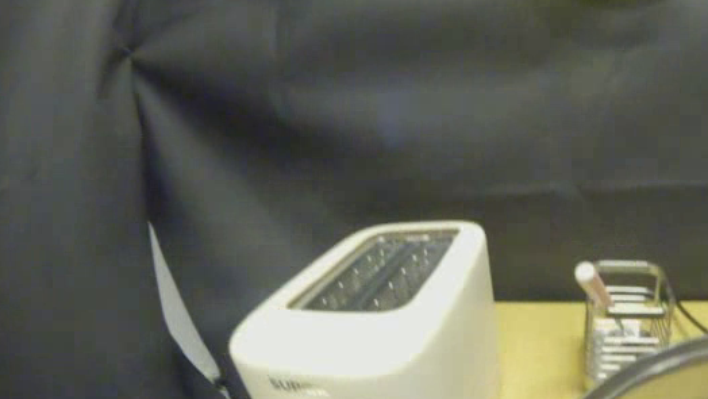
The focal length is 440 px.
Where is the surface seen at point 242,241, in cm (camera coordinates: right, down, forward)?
(-17.3, 6.6, 65.0)

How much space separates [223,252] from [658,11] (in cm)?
72.1

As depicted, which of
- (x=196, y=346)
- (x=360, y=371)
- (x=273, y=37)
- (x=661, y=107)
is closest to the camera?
(x=360, y=371)

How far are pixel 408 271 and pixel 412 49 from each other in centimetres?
34.8

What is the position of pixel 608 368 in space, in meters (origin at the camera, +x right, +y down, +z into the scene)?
(0.230, 0.171, 0.315)

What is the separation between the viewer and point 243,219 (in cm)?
64.2

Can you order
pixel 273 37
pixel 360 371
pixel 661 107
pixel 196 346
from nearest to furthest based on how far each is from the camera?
pixel 360 371 < pixel 661 107 < pixel 273 37 < pixel 196 346

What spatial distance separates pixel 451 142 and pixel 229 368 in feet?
2.00

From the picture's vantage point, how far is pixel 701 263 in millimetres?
414

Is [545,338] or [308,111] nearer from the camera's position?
[545,338]

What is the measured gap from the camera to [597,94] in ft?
1.45

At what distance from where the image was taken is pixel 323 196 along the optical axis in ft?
1.95

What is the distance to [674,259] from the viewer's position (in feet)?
1.41

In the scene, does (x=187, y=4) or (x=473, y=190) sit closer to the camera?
(x=473, y=190)

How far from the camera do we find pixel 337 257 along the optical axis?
0.34 meters

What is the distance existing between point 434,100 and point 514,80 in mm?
99

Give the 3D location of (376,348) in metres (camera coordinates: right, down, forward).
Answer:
(0.009, 0.081, 0.199)

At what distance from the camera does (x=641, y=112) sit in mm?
423

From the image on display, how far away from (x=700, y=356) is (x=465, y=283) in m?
0.16

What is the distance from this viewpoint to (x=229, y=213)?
645 millimetres

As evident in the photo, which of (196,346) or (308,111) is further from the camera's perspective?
(196,346)

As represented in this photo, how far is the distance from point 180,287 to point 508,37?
67.6 centimetres

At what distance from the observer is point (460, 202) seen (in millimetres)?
526
